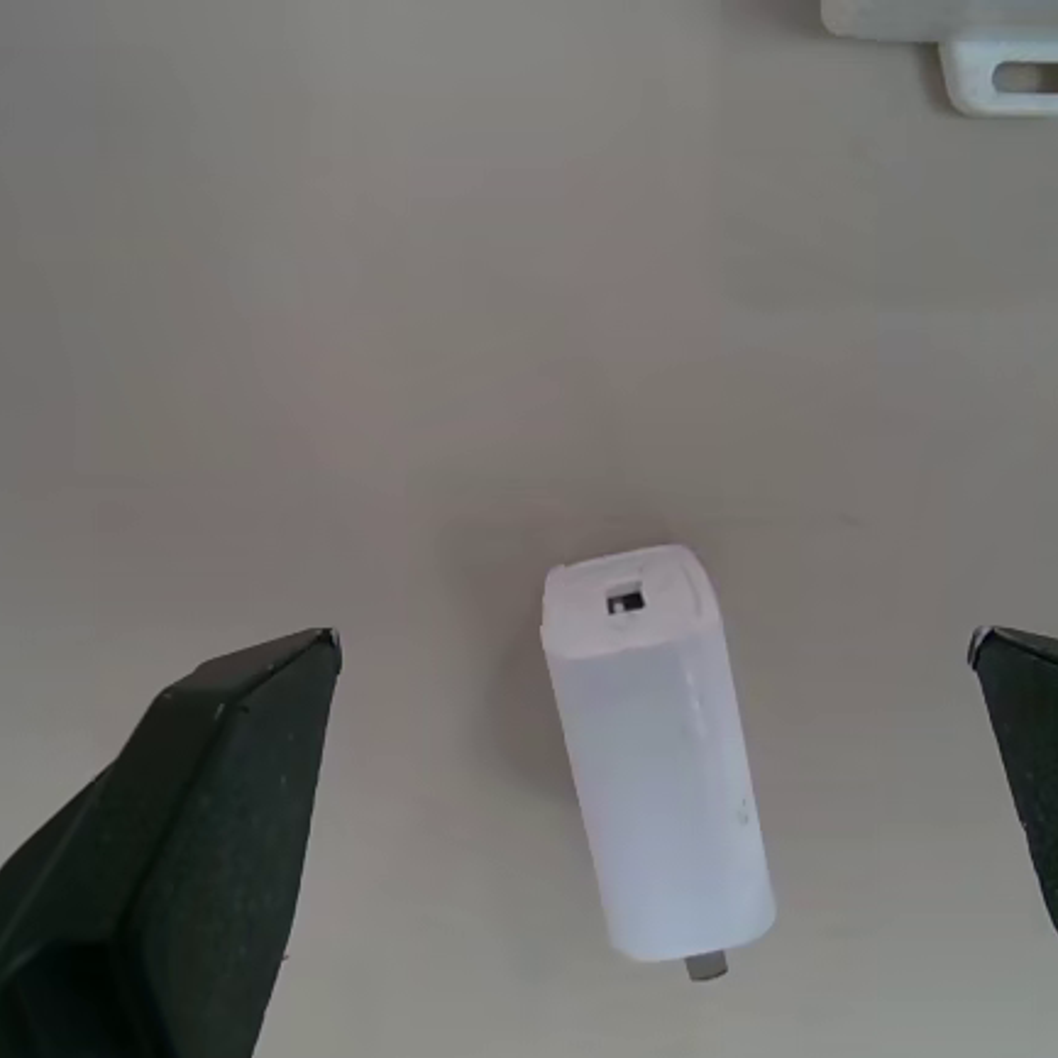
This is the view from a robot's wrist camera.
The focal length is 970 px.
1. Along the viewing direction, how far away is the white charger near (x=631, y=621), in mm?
It's 125 mm away.
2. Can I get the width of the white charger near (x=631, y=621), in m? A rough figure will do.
About 0.02 m across.
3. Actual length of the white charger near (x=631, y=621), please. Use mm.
It comes to about 66 mm.
